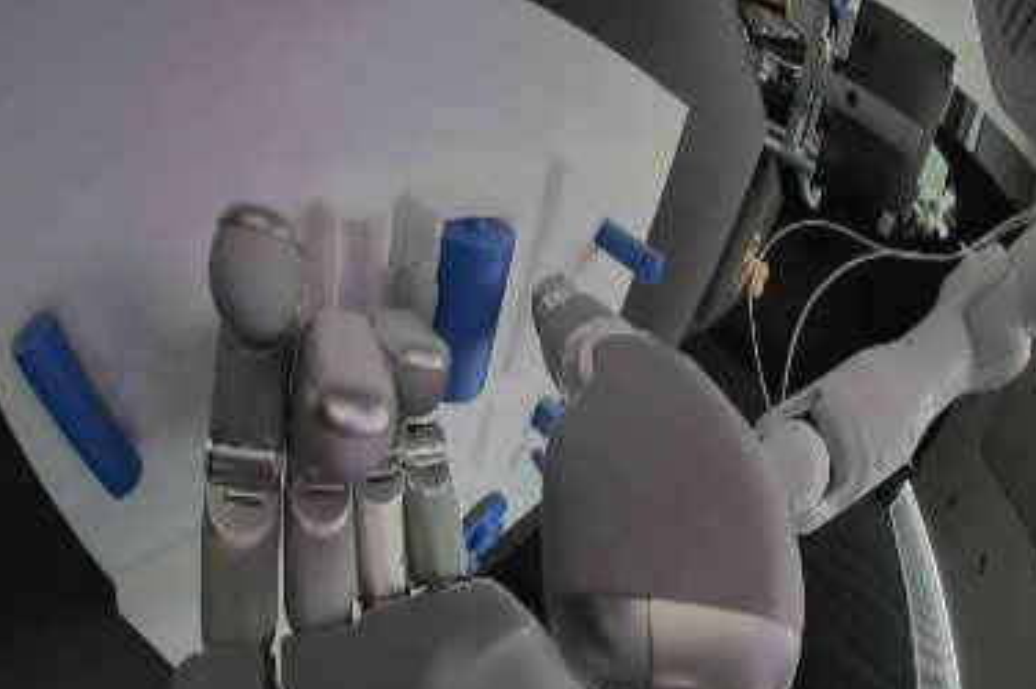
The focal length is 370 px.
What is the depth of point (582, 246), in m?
0.221
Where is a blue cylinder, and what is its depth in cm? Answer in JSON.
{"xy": [475, 249], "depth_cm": 12.1}
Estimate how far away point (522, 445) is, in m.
0.318
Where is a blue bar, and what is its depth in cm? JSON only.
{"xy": [648, 268], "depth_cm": 19.3}
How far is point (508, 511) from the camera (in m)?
0.397
